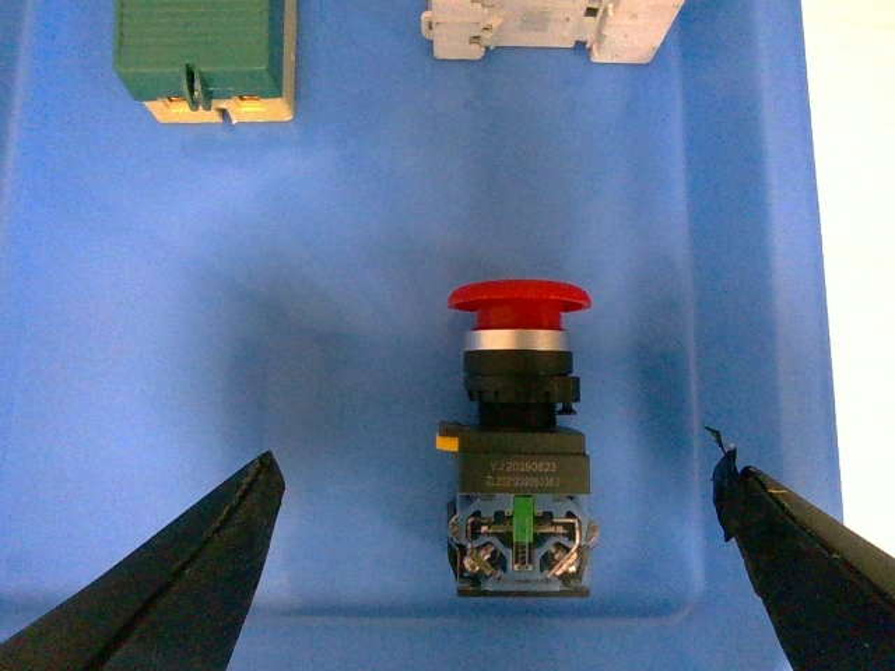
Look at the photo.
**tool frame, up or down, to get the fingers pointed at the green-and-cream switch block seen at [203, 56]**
Up

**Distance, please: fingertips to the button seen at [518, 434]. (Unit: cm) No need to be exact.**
Approximately 3 centimeters

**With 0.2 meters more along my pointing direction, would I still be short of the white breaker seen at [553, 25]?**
Nope

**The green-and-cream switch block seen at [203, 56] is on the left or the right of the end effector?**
Left

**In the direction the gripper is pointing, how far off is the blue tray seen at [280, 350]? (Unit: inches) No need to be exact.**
Approximately 3 inches

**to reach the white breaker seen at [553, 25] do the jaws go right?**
Yep

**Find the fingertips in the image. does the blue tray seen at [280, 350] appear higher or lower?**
Higher

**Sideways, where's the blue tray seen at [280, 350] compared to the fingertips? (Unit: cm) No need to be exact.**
Left: 6 centimeters

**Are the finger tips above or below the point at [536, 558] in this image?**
Above

